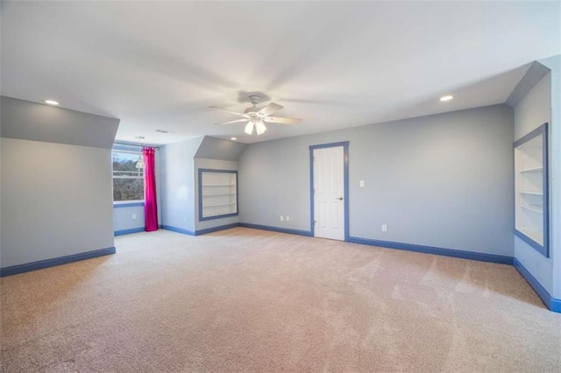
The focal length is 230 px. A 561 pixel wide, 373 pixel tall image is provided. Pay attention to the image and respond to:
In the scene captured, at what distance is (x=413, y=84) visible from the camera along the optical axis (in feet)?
9.42

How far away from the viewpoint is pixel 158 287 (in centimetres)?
300

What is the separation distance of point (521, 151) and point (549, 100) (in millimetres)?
1234

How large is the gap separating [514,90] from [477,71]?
102cm

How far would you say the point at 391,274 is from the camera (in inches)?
130

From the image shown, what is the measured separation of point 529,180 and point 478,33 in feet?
8.43

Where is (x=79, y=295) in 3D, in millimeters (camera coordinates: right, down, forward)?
(-2422, 1314, 2818)

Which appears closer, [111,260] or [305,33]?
[305,33]

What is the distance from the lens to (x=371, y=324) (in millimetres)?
2162

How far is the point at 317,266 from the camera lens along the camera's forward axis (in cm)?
365

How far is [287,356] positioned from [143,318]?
4.96ft

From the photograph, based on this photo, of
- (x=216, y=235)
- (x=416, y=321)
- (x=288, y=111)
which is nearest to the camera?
(x=416, y=321)

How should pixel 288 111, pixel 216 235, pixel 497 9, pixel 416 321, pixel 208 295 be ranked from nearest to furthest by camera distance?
pixel 497 9 < pixel 416 321 < pixel 208 295 < pixel 288 111 < pixel 216 235

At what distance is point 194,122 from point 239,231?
10.4 feet

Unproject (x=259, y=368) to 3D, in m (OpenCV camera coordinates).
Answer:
(-0.15, 1.30, 1.67)

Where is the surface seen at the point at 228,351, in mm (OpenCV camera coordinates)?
(-410, 1299, 1841)

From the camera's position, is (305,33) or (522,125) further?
(522,125)

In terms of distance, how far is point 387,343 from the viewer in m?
1.90

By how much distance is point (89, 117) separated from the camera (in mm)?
3840

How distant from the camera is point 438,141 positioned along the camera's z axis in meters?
4.08

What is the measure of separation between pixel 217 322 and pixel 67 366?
1095 millimetres

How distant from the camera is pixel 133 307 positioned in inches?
99.4

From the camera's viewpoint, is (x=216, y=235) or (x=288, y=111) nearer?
(x=288, y=111)
